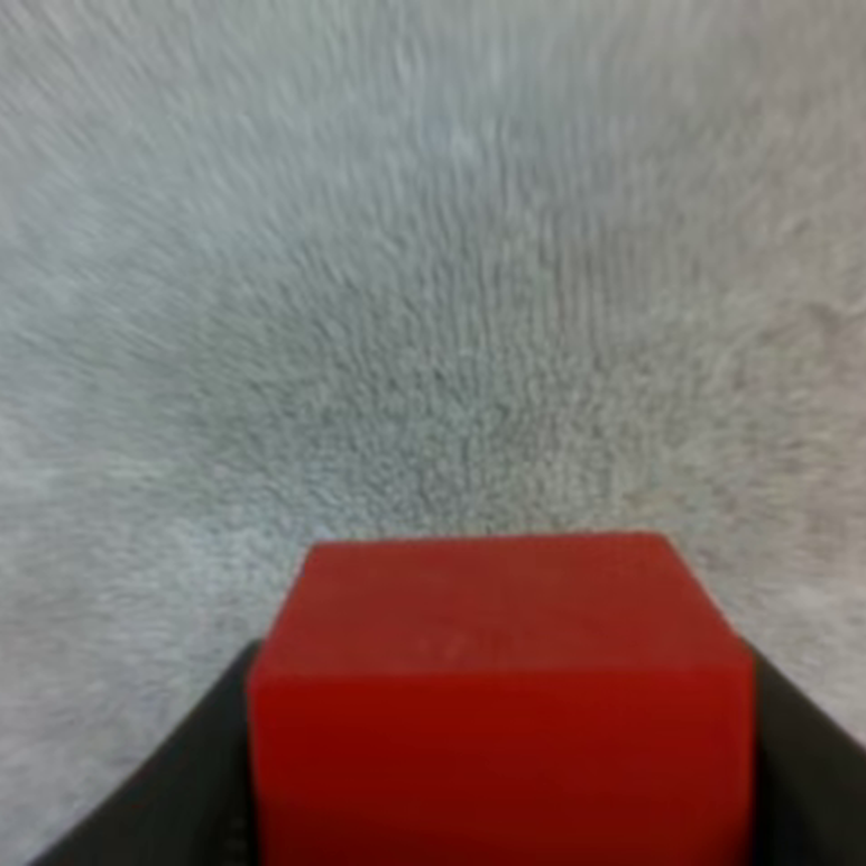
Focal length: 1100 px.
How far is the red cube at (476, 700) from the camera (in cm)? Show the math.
Actual size ~ 4.2 cm
Endpoints: (249, 700), (753, 700)
Apparent size = 753 - 249 = 504 px
Distance = focal length * actual size / apparent size = 1100 * 4.2 / 504 = 9.2 cm
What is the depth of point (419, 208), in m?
0.155
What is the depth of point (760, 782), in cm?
9.4
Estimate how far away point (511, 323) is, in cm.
16.0
